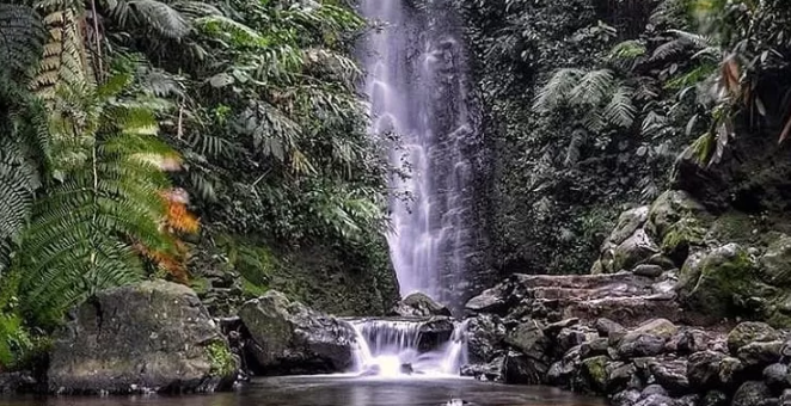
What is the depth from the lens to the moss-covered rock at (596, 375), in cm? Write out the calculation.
Edges: (597, 355), (597, 390)
Real span across the view ≈ 27.5 cm
Span in pixels = 390 − 355 = 35 px
Focal length ≈ 810 px
Depth = focal length × real span ÷ span in pixels = 810 × 27.5 ÷ 35 = 636.4 cm
